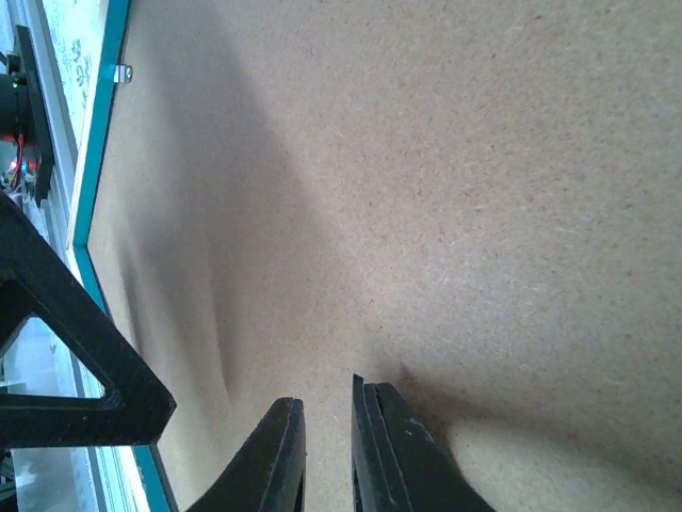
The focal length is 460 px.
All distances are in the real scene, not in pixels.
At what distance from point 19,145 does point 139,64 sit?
0.994 feet

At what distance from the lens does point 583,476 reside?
0.073 meters

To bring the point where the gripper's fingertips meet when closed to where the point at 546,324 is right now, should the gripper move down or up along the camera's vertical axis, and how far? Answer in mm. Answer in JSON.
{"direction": "up", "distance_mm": 23}

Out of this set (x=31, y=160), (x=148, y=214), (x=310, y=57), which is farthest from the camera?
(x=31, y=160)

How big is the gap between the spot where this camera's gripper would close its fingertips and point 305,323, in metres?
0.035

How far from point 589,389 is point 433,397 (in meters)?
0.030

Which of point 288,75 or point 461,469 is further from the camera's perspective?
point 288,75

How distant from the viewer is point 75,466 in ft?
1.117

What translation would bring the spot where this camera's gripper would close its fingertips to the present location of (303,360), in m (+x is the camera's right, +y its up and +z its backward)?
(-0.009, 0.006, -0.030)

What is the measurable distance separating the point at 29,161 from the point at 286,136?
390 millimetres

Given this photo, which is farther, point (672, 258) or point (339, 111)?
point (339, 111)

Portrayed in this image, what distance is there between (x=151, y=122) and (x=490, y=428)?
177 mm

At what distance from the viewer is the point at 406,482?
0.057 m

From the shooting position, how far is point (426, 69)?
0.304 ft

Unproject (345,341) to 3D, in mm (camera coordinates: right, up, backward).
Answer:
(1, -21, -113)

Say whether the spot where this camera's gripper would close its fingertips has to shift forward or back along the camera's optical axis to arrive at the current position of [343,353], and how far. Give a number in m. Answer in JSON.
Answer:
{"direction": "forward", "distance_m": 0.018}

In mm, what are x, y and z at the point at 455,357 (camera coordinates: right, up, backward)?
(22, -20, -90)

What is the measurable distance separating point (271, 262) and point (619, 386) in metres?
0.093

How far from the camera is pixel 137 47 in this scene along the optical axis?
0.200 meters

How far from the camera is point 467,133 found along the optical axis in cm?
8.7

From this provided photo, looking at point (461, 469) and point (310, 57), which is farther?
point (310, 57)

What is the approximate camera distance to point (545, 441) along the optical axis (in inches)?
3.04

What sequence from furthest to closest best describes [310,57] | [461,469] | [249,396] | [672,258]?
[249,396] > [310,57] > [461,469] > [672,258]

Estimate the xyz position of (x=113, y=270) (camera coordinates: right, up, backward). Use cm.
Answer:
(-12.5, -0.8, -24.5)

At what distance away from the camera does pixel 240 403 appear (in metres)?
0.151

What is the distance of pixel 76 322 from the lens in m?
0.121

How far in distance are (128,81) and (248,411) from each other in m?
0.163
